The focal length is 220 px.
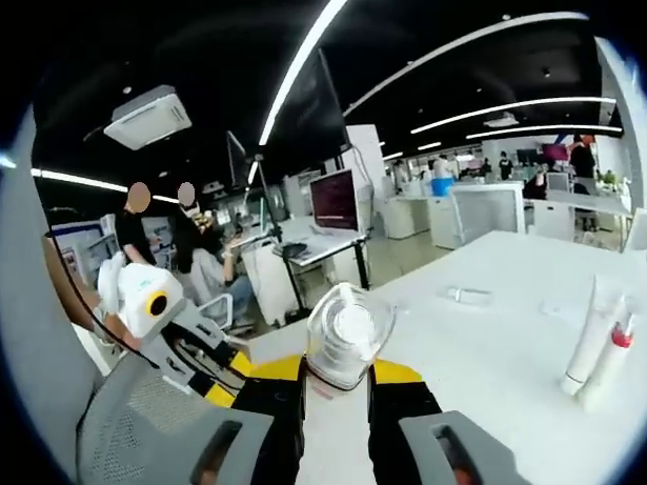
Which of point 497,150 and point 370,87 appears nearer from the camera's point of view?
point 370,87

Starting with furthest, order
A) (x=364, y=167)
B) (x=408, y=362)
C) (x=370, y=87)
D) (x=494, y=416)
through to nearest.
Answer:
(x=364, y=167), (x=370, y=87), (x=408, y=362), (x=494, y=416)

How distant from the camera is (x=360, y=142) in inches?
178.38

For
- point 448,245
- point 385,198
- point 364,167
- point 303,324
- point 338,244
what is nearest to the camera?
point 303,324

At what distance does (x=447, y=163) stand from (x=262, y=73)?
13.827ft

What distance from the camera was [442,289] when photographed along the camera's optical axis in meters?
0.527

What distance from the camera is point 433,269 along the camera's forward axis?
2.171 ft

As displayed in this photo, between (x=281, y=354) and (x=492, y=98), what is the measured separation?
5.255 metres

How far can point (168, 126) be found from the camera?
2004 mm

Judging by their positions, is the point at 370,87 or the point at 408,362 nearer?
the point at 408,362

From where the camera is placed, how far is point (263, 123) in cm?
349.5

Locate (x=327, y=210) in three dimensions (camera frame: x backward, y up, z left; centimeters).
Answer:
(-91.6, 13.1, -1.7)

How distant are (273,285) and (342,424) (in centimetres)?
168.5

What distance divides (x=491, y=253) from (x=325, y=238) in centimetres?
64.7

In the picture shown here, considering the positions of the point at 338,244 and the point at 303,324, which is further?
the point at 338,244

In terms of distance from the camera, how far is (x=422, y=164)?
5121 millimetres

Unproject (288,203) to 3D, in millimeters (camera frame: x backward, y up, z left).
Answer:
(-5268, 939, 835)

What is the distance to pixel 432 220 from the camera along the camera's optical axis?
2.869 m

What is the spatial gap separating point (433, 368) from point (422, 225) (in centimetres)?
392.8

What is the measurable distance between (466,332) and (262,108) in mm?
3739

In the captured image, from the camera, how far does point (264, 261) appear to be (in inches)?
70.75

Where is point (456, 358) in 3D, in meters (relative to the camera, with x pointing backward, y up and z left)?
(-0.294, -0.195, -0.226)

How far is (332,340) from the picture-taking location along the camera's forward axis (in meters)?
0.097
